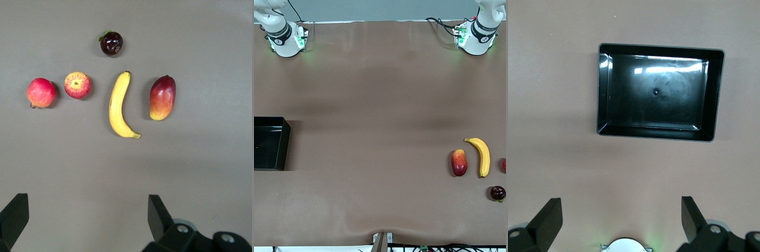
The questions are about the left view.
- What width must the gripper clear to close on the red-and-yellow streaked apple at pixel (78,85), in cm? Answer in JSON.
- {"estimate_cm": 7.0}
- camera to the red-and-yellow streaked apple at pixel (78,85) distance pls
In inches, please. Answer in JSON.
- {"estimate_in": 20.9}
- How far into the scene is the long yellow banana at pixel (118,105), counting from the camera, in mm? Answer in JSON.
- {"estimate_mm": 559}
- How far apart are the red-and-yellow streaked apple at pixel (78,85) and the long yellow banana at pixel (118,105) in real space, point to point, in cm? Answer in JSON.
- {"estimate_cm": 12.3}
